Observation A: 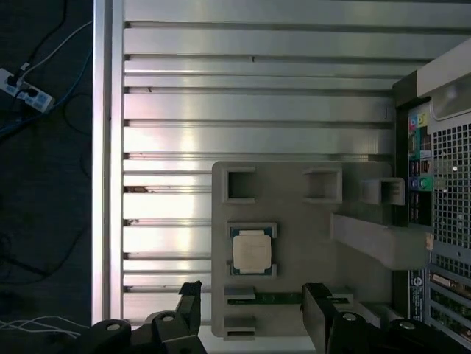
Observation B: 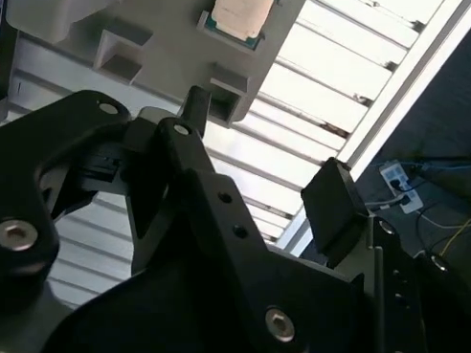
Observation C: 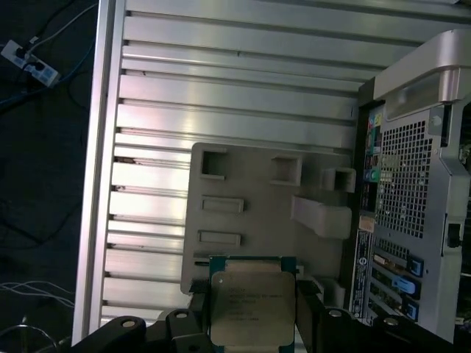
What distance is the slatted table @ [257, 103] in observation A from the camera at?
As far as I can tell, the slatted table @ [257, 103] in observation A is 352 mm from the camera.

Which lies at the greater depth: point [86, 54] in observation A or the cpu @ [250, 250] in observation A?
Comparing the cpu @ [250, 250] in observation A and point [86, 54] in observation A, the more distant object is point [86, 54] in observation A.

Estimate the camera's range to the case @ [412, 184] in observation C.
The range from the camera to the case @ [412, 184] in observation C is 282 mm.

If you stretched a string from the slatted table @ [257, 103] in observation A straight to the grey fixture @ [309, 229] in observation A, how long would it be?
The segment joining the slatted table @ [257, 103] in observation A and the grey fixture @ [309, 229] in observation A has a length of 163 mm.

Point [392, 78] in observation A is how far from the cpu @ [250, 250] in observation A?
The real-world distance between the cpu @ [250, 250] in observation A and point [392, 78] in observation A is approximately 274 mm.

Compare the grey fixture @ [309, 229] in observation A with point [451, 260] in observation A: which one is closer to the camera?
Between point [451, 260] in observation A and the grey fixture @ [309, 229] in observation A, the nearer to the camera turns out to be point [451, 260] in observation A.

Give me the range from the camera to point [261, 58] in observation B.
Point [261, 58] in observation B has a depth from the camera of 338 mm.

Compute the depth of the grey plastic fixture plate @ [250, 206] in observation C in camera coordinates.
The camera sees the grey plastic fixture plate @ [250, 206] in observation C at a depth of 393 mm.

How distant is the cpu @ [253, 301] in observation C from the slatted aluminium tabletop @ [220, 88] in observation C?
The distance from the slatted aluminium tabletop @ [220, 88] in observation C to the cpu @ [253, 301] in observation C is 314 mm.

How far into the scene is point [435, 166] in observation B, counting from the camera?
From where the picture was taken, point [435, 166] in observation B is about 1266 mm away.

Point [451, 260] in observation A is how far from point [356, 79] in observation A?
The straight-line distance between point [356, 79] in observation A and point [451, 260] in observation A is 222 mm.

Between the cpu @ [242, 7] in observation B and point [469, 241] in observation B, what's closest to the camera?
Of the two, the cpu @ [242, 7] in observation B and point [469, 241] in observation B, the one nearest the camera is the cpu @ [242, 7] in observation B.

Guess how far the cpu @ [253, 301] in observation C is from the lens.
The cpu @ [253, 301] in observation C has a depth from the camera of 143 mm.

